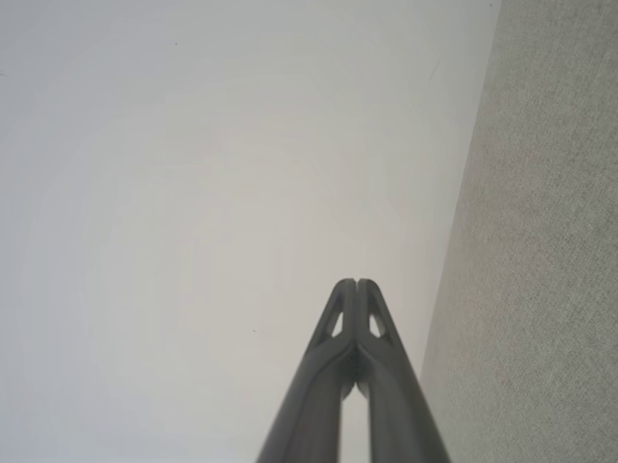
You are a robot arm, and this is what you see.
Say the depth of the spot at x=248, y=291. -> 62.3 centimeters
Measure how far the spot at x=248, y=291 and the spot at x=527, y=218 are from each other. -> 48.1 centimeters
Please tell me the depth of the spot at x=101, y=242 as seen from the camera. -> 58.5 centimeters
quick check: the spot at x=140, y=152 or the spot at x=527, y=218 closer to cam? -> The spot at x=527, y=218
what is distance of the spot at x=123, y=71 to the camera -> 48.5 centimeters
